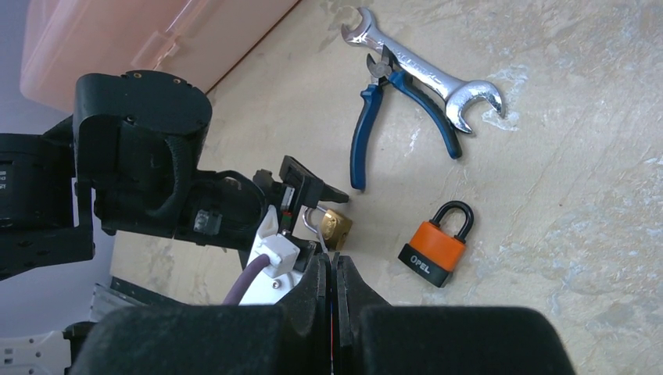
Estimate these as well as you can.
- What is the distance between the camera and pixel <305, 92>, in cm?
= 44.0
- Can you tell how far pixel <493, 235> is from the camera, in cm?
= 28.2
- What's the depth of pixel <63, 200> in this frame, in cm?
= 20.8
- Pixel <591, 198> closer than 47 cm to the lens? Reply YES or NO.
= YES.
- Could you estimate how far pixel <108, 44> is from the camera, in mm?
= 441
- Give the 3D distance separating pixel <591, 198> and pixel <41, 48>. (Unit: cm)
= 63.8
